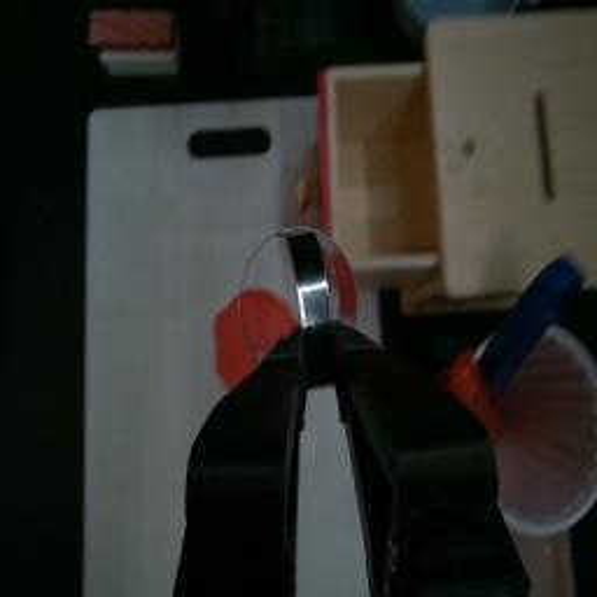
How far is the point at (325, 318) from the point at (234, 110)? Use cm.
29.6
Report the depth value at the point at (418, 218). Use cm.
35.6
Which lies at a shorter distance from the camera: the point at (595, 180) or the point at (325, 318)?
point at (325, 318)
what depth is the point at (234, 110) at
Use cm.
37.3
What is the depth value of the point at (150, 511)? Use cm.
33.3
